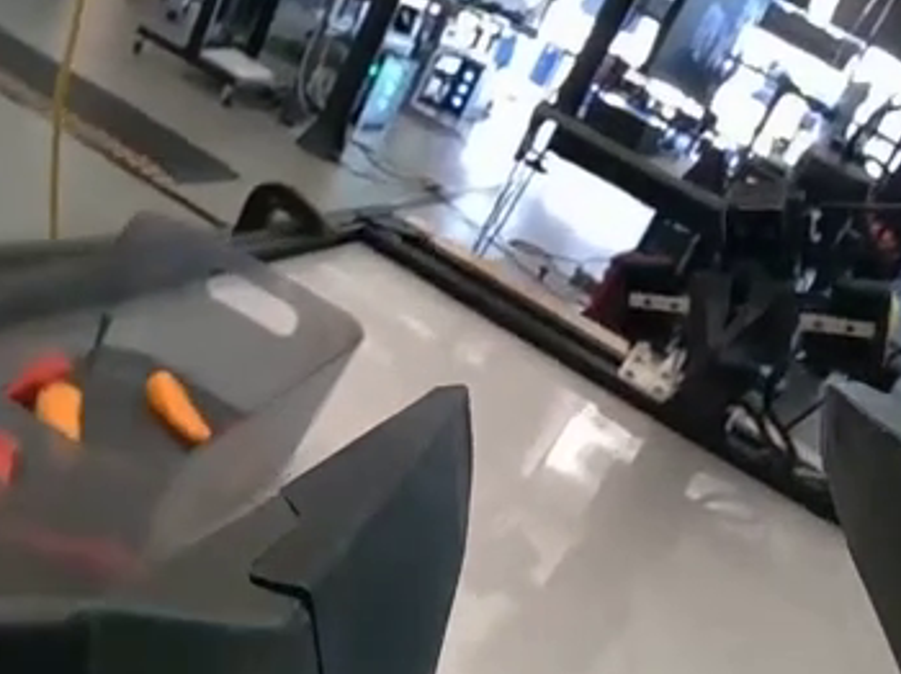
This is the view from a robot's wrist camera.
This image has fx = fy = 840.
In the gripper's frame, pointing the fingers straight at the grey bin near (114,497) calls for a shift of 16 cm left and 10 cm down.
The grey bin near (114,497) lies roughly 23 cm from the fingertips.
